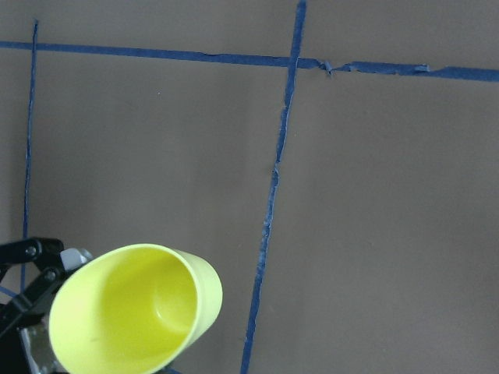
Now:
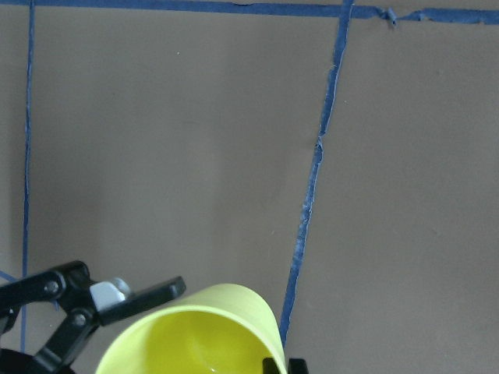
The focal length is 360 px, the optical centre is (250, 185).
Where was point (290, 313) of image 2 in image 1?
[256, 317]
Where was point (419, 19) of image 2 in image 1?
[349, 70]
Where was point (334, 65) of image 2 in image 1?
[285, 106]
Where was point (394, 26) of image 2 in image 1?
[331, 75]
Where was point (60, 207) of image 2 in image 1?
[56, 226]
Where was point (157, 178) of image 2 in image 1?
[142, 200]
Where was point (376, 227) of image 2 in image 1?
[323, 240]
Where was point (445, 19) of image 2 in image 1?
[370, 70]
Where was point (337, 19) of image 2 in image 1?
[287, 68]
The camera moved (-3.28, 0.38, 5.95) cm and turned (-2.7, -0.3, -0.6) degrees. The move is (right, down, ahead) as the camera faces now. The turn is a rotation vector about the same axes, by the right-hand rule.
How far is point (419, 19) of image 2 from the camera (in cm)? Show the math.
In image 1: (349, 70)
Lens distortion: small
Without the rotation = (349, 70) rotated by (2.7, 0.3, 0.6) degrees = (354, 52)
Disparity in x = 354 − 419 = -65 px
Pixels from centre = 354 − 250 = 104 px
Depth = (focal length × move right − pixels from centre × move ahead) / disparity = (360 × (-3.28) − 104 × 5.95) / (-65) = (-1180.8 − 618.8) / (-65) = -1799.6 / (-65) = 27.7 cm
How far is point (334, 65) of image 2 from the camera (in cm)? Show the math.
In image 1: (285, 106)
Lens distortion: small
Without the rotation = (285, 106) rotated by (2.7, 0.3, 0.6) degrees = (288, 88)
Disparity in x = 288 − 334 = -46 px
Pixels from centre = 288 − 250 = 38 px
Depth = (focal length × move right − pixels from centre × move ahead) / disparity = (360 × (-3.28) − 38 × 5.95) / (-46) = (-1180.8 − 226.1) / (-46) = -1406.9 / (-46) = 30.6 cm
